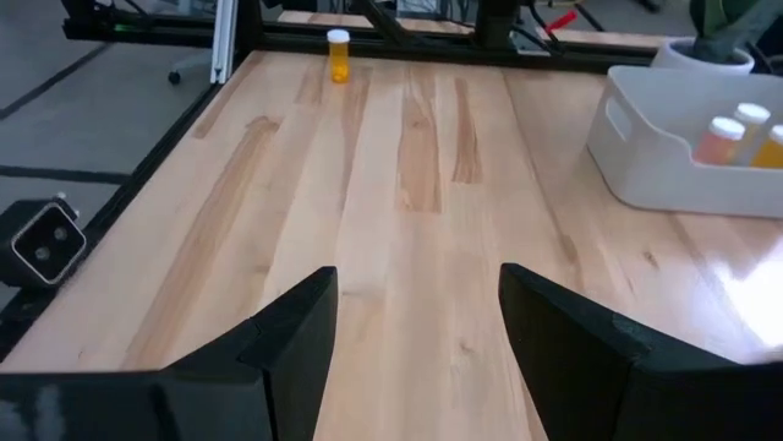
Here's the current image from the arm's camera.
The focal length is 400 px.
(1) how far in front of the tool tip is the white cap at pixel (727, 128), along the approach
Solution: About 27.1 centimetres
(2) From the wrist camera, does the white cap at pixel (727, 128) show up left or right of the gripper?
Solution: Right
